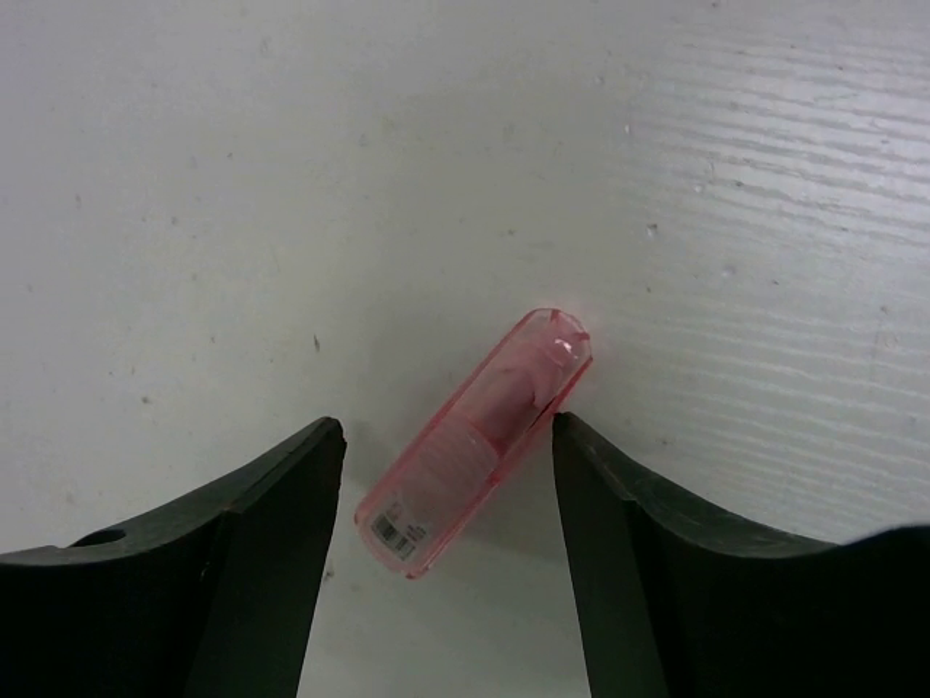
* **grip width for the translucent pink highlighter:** 25 millimeters
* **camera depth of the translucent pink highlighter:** 149 millimeters
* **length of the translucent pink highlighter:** 86 millimeters
